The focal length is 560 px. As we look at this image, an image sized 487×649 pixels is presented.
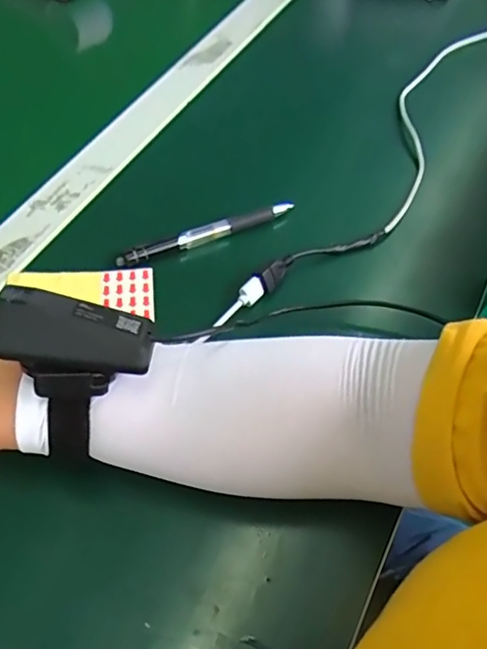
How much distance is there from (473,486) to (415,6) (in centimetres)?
64.4

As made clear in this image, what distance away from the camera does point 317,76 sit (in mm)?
578

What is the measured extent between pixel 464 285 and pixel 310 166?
0.21 m

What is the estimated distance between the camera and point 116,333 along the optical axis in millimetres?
257

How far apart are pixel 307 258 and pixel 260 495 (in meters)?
0.19

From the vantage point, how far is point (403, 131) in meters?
0.54

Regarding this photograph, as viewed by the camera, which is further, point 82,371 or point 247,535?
point 247,535

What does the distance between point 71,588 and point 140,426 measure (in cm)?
10.9

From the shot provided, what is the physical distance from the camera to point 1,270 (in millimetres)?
399

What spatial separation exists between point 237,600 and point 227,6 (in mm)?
1001

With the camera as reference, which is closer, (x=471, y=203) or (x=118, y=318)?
(x=118, y=318)

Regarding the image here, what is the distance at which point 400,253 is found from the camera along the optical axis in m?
0.44

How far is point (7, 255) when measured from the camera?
1.339 feet

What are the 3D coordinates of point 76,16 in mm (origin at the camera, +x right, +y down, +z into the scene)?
(-185, -330, 675)

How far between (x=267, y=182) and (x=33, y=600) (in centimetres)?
45.9

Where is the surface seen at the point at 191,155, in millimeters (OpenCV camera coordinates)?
(-55, -169, 615)

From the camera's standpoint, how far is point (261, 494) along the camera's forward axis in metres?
0.29

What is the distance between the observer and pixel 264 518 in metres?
0.33

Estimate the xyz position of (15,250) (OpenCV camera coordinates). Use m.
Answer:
(-0.164, -0.050, 0.411)

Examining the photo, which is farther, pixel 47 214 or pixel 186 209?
pixel 186 209

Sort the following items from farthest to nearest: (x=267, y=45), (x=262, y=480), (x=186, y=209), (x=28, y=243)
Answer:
(x=186, y=209), (x=267, y=45), (x=28, y=243), (x=262, y=480)

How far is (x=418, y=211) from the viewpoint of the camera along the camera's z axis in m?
0.47

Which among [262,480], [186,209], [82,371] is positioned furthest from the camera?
[186,209]
